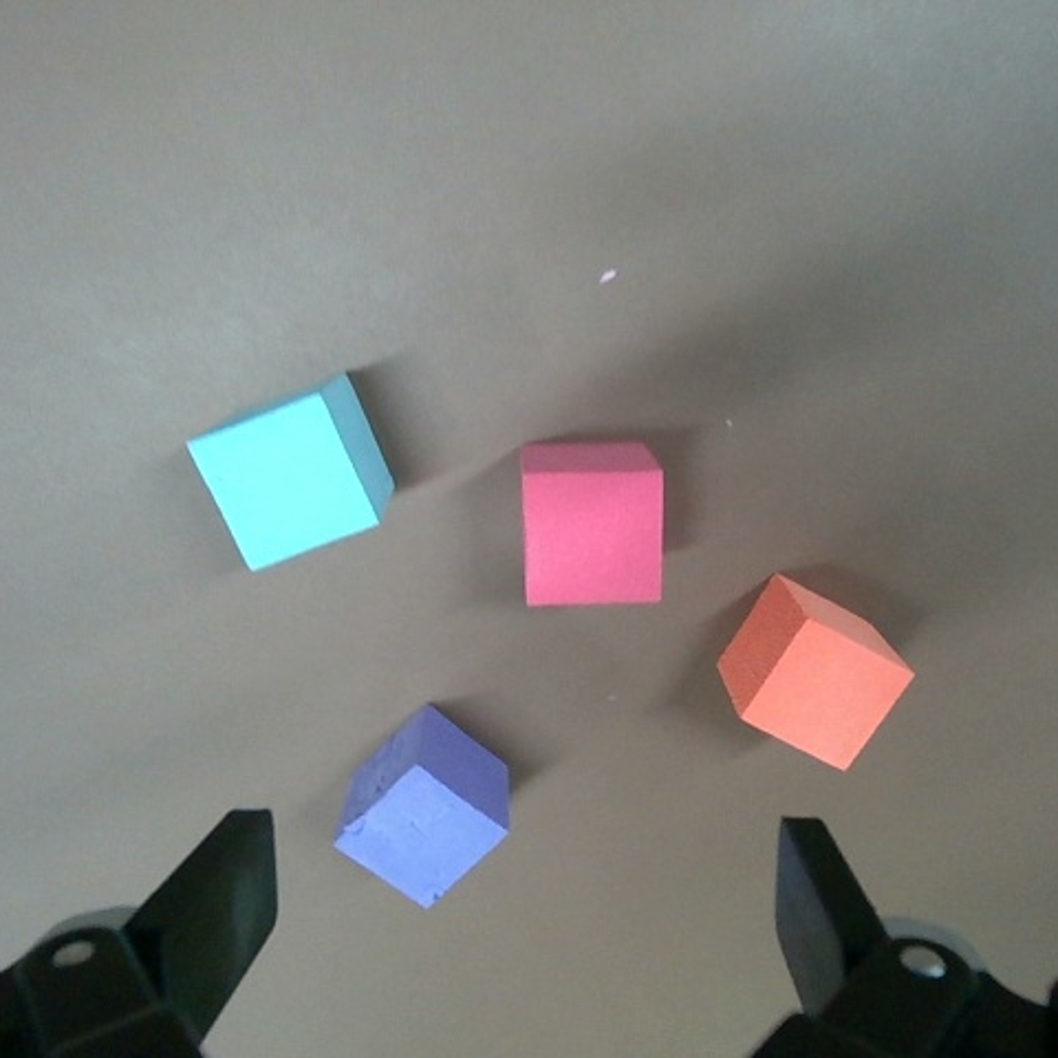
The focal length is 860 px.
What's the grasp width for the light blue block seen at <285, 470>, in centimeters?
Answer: 7.5 cm
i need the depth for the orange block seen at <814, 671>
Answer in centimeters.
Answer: 39.8 cm
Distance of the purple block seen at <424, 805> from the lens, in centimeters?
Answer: 40.6 cm
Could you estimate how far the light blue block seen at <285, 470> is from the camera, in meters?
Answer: 0.346 m
